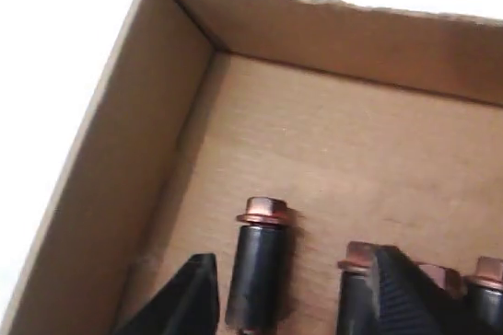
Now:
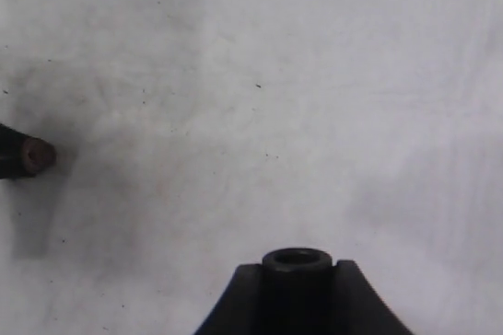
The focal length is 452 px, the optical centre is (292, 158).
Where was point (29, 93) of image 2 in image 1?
out of view
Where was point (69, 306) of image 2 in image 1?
out of view
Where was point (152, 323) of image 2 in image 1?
out of view
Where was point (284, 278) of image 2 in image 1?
moved
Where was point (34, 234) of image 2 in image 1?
out of view
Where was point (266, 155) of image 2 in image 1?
out of view
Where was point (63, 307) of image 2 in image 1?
out of view
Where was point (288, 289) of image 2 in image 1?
moved
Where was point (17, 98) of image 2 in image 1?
out of view
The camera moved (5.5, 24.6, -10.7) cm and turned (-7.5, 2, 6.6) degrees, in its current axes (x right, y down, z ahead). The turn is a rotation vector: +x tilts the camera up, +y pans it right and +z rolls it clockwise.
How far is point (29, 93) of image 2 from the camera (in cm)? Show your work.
Match in image 1: out of view, so can't triangulate
Depth by eye ≈ 27.4 cm
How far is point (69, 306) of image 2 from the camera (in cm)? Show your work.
Match in image 1: out of view, so can't triangulate
Depth by eye ≈ 25.3 cm
